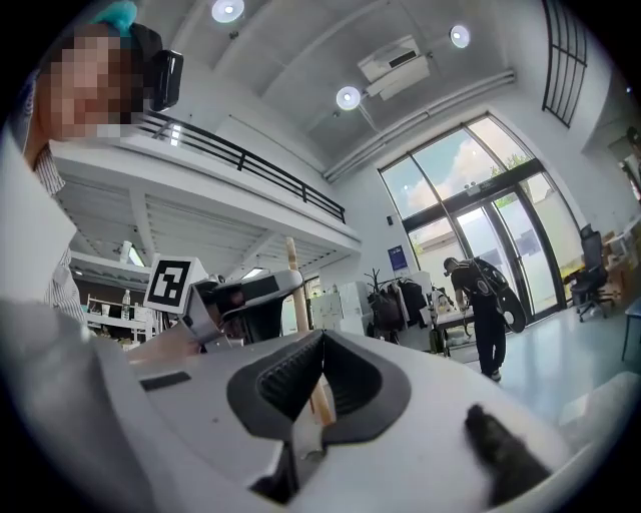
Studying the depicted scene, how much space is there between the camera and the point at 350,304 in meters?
2.861

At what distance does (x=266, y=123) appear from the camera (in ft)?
9.229

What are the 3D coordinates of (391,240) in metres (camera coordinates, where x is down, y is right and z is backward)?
(-0.286, 1.390, -3.001)

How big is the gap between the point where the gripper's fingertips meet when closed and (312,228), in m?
2.341

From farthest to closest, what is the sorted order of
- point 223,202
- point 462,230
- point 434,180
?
1. point 434,180
2. point 462,230
3. point 223,202

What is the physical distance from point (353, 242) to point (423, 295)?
1.736 meters

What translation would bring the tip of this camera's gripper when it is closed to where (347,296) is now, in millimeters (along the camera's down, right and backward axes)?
(779, 456, -2842)

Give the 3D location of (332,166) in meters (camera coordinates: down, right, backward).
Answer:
(-2.689, 0.226, -4.237)

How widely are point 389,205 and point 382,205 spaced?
0.170m

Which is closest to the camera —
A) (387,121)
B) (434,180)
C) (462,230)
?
(462,230)

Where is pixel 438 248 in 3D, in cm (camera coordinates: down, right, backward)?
(-11.2, 224.1, -257.3)

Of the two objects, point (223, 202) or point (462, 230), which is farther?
point (462, 230)

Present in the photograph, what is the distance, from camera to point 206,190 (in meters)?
1.279

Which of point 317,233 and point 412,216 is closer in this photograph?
point 317,233

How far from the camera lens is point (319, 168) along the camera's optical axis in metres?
3.971

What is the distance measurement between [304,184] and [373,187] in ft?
5.694

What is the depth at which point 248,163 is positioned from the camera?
2.075 m

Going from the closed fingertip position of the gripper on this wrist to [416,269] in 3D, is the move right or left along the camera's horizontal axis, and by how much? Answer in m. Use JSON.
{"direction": "right", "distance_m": 1.715}

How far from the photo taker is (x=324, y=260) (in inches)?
158.77

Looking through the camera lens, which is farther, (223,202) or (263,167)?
(263,167)

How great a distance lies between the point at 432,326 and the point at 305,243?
2.900 metres

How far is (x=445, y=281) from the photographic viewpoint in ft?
7.799

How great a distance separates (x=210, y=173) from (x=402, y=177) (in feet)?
12.763

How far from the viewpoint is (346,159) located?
3610 mm

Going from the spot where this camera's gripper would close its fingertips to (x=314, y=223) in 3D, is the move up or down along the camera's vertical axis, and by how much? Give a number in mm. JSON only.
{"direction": "up", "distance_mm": 564}

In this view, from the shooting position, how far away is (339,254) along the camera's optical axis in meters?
3.742

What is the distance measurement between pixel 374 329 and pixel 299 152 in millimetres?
4280
